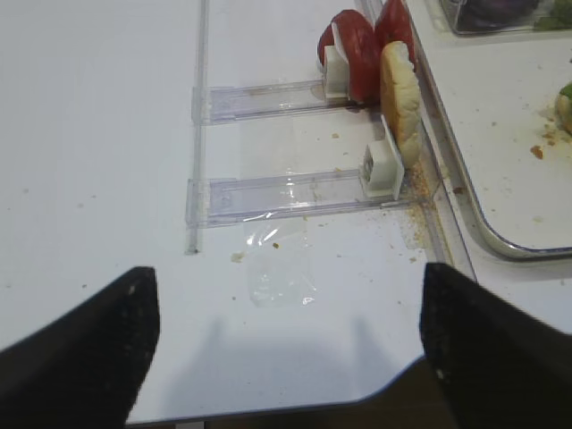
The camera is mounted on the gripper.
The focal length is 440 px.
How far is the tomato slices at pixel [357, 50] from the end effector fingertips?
The gap is 257 mm.
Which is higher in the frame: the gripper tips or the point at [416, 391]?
The gripper tips are higher in the frame.
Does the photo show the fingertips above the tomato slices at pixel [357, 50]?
No.
